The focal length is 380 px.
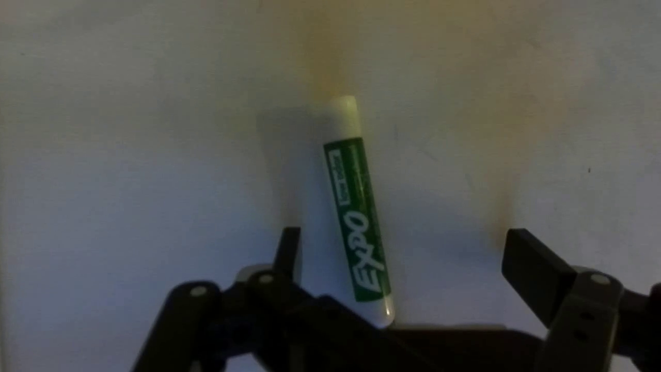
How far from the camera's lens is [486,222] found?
0.165m

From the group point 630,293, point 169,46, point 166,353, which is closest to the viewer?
point 166,353

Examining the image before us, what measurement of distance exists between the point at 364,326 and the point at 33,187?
0.521 feet

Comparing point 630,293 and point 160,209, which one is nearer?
point 630,293

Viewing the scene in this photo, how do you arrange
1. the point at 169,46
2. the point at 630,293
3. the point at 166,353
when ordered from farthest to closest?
the point at 169,46, the point at 630,293, the point at 166,353

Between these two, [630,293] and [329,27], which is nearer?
[630,293]

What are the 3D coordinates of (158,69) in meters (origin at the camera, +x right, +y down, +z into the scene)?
(-0.074, -0.051, 0.161)

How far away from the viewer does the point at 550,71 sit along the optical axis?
163 millimetres

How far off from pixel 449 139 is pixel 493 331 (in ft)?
0.294

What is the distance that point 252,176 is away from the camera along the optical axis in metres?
0.163

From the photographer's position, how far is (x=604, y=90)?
0.535 ft

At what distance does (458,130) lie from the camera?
0.536ft

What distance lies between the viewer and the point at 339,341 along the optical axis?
83 millimetres

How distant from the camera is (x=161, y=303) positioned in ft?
0.544

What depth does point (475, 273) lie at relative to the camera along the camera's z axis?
0.166m

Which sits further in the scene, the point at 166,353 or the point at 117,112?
the point at 117,112

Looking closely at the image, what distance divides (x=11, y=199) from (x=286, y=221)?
0.390ft

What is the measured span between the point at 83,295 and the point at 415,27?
0.606ft

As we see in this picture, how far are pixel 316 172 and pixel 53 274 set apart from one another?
123 mm

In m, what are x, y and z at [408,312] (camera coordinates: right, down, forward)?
(0.033, 0.055, 0.166)

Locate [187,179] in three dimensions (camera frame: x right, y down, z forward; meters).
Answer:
(-0.062, -0.004, 0.163)

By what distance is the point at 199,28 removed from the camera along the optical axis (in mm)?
161

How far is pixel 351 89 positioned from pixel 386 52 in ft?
0.070
